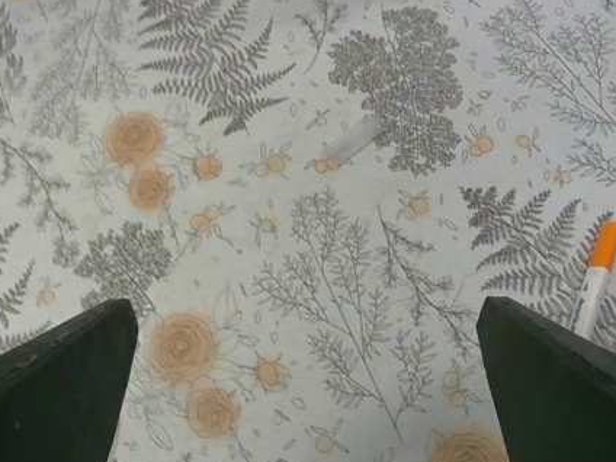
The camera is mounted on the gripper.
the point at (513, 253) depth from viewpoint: 14.4 in.
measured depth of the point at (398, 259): 14.6 in.
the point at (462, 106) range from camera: 16.0 in.
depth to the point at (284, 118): 16.3 in.
